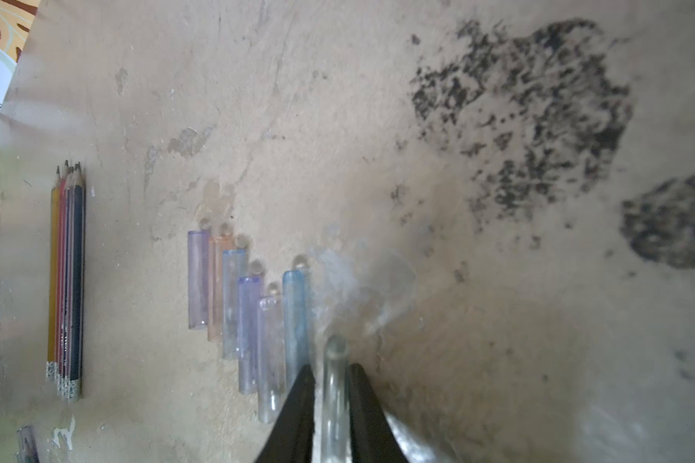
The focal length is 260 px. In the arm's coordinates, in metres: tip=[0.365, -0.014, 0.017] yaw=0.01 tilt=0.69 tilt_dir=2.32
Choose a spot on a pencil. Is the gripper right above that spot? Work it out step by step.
Pencil: pixel (56, 189)
Going straight down, the gripper lands at: (338, 374)
Error right in the picture ≈ -0.292 m
Error up in the picture ≈ 0.090 m
Picture right, in the arm's axes = (cos(yaw), sin(yaw)) = (cos(0.01), sin(0.01)) = (1.000, 0.010)
Picture up, in the arm's axes = (-sin(yaw), cos(yaw)) = (-0.010, 1.000)
Move = error right × picture right + error up × picture up = -0.292 × (1.000, 0.010) + 0.090 × (-0.010, 1.000) = (-0.293, 0.087) m
Target = tip + move = (0.365, -0.014) + (-0.293, 0.087) = (0.072, 0.073) m
Length of the move = √((-0.293)² + 0.087²) = 0.306 m
Lined up (within 0.02 m)? 0.306 ≥ 0.02, so no
